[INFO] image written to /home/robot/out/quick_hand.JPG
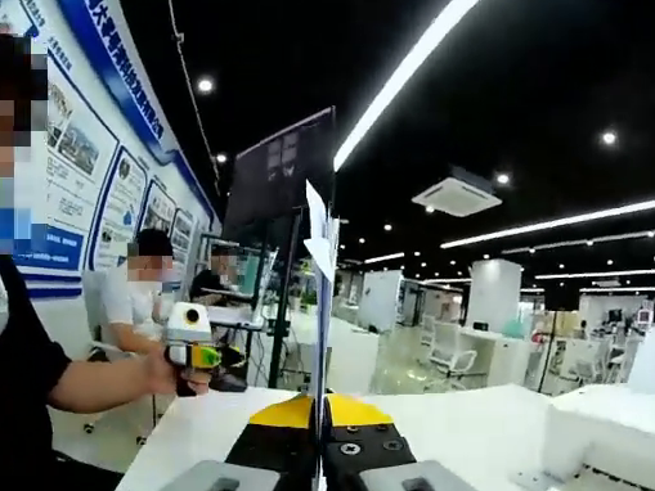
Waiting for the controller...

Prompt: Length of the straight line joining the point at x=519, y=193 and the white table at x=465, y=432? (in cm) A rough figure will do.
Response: It's about 386 cm.

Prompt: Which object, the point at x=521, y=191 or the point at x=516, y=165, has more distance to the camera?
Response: My answer is the point at x=521, y=191.

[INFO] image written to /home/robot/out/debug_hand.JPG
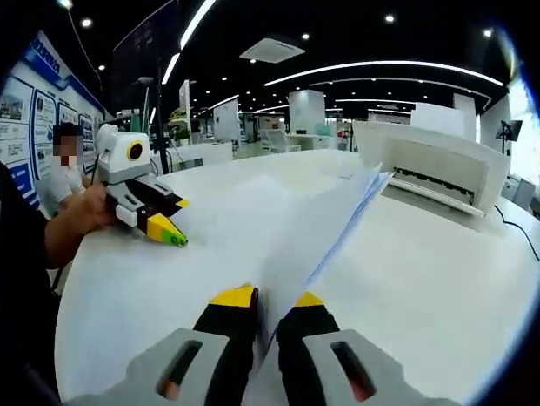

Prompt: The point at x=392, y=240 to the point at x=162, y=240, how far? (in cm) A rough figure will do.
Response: Roughly 27 cm in a straight line.

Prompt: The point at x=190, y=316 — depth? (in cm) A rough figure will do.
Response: About 10 cm from the camera.

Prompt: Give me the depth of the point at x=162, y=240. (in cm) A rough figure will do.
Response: About 18 cm from the camera.

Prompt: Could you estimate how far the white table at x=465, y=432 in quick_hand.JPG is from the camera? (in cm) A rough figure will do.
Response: It's 45 cm away.

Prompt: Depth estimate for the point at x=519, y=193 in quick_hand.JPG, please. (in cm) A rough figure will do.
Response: That's 316 cm.

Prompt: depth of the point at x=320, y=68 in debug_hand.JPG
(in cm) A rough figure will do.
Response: It's about 347 cm away.

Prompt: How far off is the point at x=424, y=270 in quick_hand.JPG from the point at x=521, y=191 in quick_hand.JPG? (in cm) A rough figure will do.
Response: Roughly 261 cm.

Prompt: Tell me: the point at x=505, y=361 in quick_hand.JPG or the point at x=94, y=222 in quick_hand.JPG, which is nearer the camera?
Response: The point at x=94, y=222 in quick_hand.JPG is the nearer one.

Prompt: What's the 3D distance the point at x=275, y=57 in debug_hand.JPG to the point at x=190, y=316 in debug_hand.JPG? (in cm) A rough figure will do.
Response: Roughly 401 cm.

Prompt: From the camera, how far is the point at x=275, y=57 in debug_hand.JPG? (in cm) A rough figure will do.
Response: That's 280 cm.

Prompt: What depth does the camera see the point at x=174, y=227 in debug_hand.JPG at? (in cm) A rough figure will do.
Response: The point at x=174, y=227 in debug_hand.JPG sits about 19 cm away.

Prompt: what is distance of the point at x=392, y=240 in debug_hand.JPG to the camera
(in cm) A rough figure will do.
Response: Approximately 18 cm.

